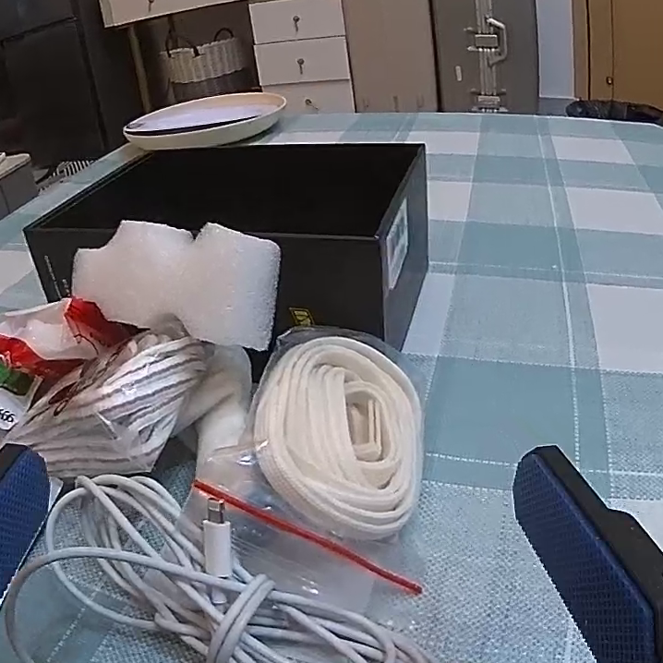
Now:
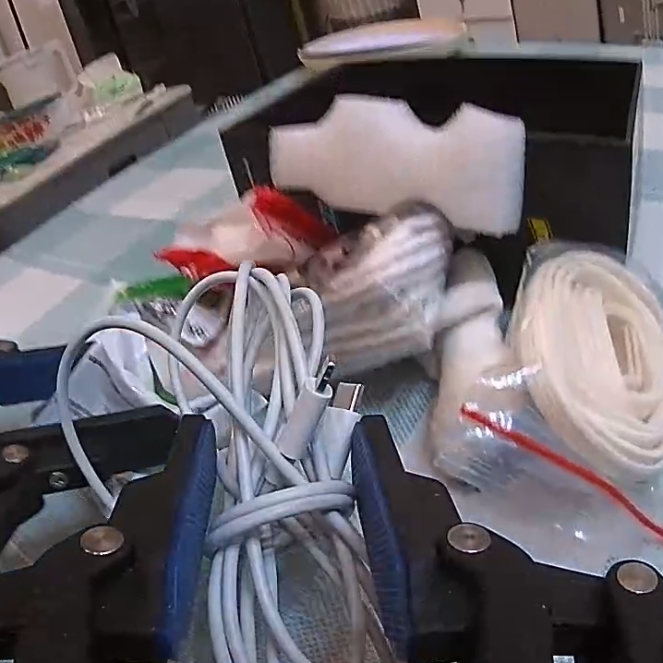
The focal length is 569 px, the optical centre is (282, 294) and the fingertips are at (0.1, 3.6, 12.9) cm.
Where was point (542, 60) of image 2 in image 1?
[334, 145]
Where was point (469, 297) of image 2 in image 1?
[222, 387]
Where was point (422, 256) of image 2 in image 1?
[154, 381]
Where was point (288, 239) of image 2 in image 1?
[81, 339]
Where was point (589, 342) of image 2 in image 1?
[322, 420]
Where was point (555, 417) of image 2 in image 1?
[283, 489]
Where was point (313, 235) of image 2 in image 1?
[105, 334]
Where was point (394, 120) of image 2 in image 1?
[161, 243]
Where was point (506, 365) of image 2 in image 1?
[243, 443]
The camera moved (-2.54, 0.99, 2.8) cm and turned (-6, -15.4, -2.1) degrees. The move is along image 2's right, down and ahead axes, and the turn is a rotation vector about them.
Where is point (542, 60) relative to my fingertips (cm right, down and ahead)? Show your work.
Match in image 1: (334, 145)
Lens distortion: too large to triangulate
Depth by eye ≈ 24.8 cm
Right of the camera ≈ 13.1 cm
Down from the camera ≈ -11.8 cm
Offset = (right, down, depth) - fingertips = (13.1, -11.8, 24.8) - (0.1, 3.6, 12.9) = (13.0, -15.4, 11.9) cm
Between the fingers? no
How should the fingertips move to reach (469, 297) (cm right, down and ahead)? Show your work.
Match in image 1: (222, 387)
Lens distortion: too large to triangulate
Depth by eye ≈ 17.2 cm
Right of the camera ≈ 5.9 cm
Down from the camera ≈ 0.1 cm
Offset = (right, down, depth) - fingertips = (5.9, 0.1, 17.2) - (0.1, 3.6, 12.9) = (5.8, -3.5, 4.3) cm
Between the fingers? no
